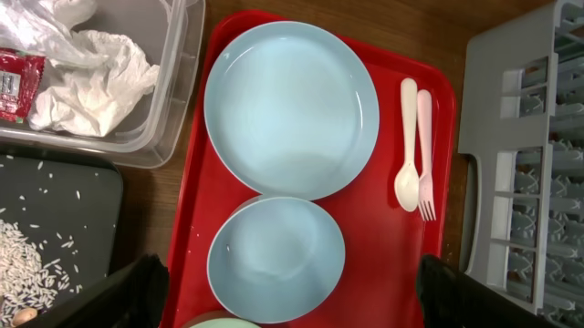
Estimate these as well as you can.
What left-right and up-down translation of the end effector aligns it with the white utensil handle located at (408,83), leaving depth alone? No need to be exact. -> Translate 0.14 m right and 0.00 m up.
For alignment with the red wrapper, what lateral step should the arm take? No need to be exact. -> Something like 0.21 m left.
fingers to the white spoon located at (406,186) how far
No need to be exact. -> Approximately 0.28 m.
tcp to the red wrapper along the approach axis, how far
No need to be exact. -> About 0.17 m, forward only.
Moving forward 0.1 m along where it's aimed, does the hand stay short of the white utensil handle located at (408,83)? (yes/no) -> Yes.
